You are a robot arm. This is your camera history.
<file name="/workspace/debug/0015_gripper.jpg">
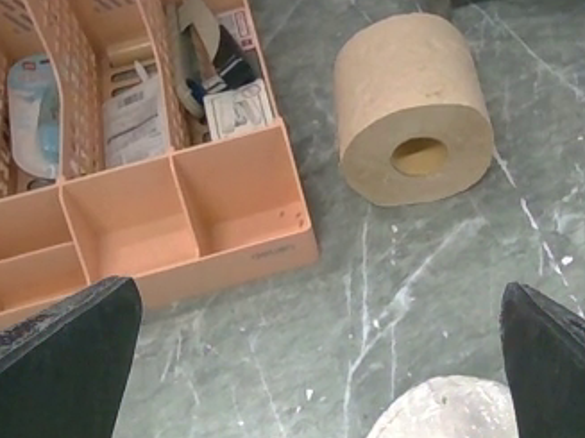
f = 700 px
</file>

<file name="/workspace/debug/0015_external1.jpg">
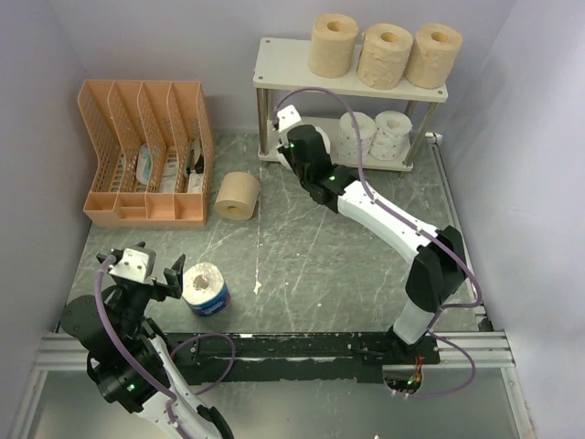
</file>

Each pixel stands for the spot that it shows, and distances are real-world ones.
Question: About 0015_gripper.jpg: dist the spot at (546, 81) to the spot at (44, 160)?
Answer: 0.44 m

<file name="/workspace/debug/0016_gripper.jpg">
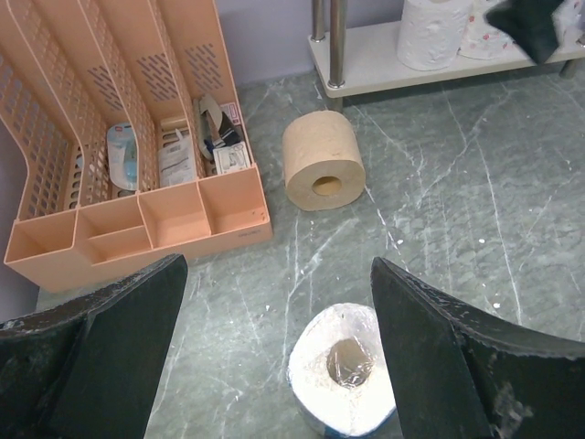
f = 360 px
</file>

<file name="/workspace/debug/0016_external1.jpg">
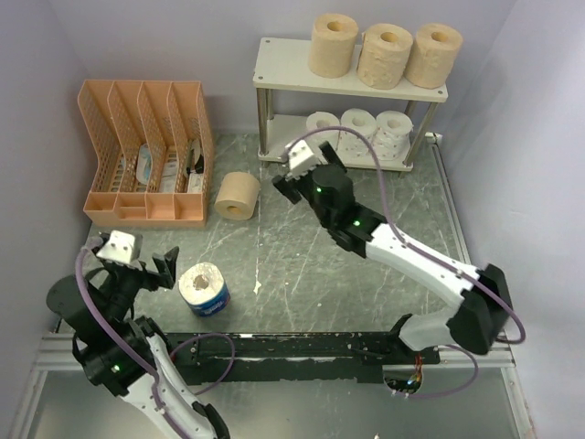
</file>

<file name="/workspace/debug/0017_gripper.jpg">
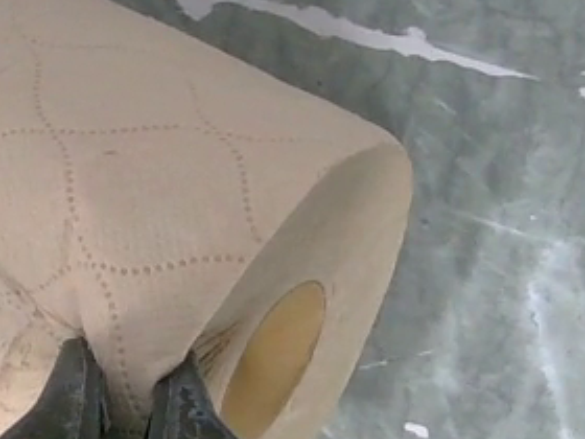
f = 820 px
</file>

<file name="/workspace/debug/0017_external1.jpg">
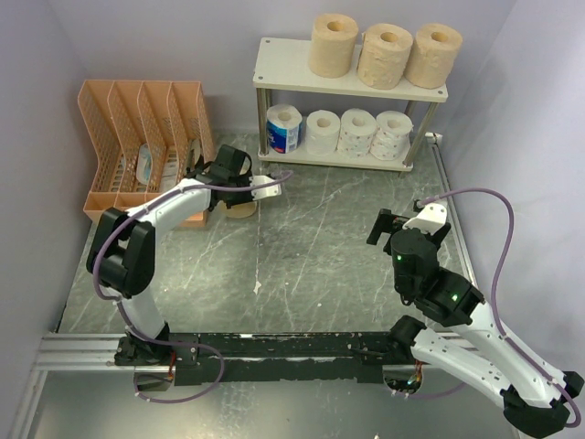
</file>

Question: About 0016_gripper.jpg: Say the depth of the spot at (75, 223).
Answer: 0.45 m

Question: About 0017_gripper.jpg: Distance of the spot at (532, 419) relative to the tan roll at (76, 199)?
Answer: 0.14 m

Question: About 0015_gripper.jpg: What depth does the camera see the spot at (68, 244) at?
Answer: 0.51 m

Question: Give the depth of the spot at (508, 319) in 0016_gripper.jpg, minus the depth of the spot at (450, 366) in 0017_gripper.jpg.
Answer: 0.20 m

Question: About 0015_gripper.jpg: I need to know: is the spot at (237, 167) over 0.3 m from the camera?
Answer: Yes

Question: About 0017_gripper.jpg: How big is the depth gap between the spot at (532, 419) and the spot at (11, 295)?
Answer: 0.09 m

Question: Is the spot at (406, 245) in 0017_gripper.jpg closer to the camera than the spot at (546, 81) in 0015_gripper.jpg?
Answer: Yes

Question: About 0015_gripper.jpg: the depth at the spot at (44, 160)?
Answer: 0.62 m

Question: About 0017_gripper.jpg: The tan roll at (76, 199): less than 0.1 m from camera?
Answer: No

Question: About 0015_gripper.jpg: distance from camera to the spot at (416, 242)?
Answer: 0.53 m

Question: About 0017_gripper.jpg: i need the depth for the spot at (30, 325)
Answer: 0.13 m

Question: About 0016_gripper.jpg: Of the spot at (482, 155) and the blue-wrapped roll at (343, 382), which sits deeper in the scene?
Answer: The spot at (482, 155)

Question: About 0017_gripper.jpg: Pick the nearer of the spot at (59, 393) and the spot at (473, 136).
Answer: The spot at (59, 393)

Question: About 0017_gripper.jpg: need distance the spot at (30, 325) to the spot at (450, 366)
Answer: 0.13 m

